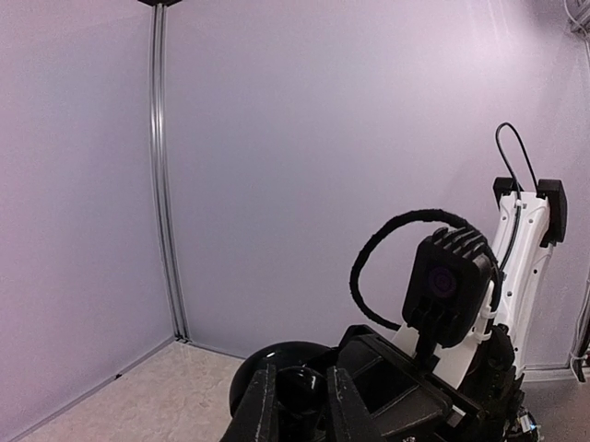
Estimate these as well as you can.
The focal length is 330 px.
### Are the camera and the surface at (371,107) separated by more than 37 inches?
no

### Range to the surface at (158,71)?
29.9 inches

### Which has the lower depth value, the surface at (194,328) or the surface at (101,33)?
the surface at (101,33)

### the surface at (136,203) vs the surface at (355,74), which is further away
the surface at (136,203)

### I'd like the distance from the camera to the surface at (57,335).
20.6 inches

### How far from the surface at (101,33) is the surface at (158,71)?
7.9 inches

